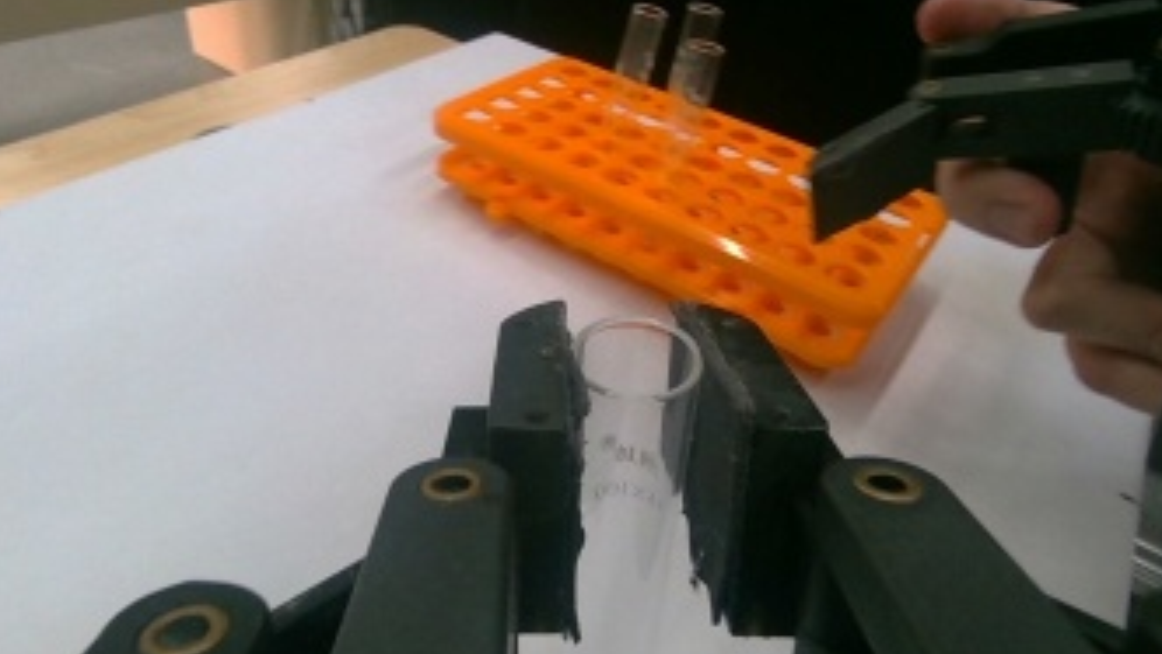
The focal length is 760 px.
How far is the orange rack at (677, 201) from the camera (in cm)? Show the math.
Real size ≈ 24.0 cm
Opposite edges: (442, 109), (900, 292)
Size in pixels = √((900 − 442)² + (292 − 109)²) = 493 px
Depth = focal length × real size / size in pixels = 760 × 24.0 / 493 = 37.0 cm
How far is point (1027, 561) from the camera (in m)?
0.276
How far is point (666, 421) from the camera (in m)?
0.093
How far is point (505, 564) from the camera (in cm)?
6.3
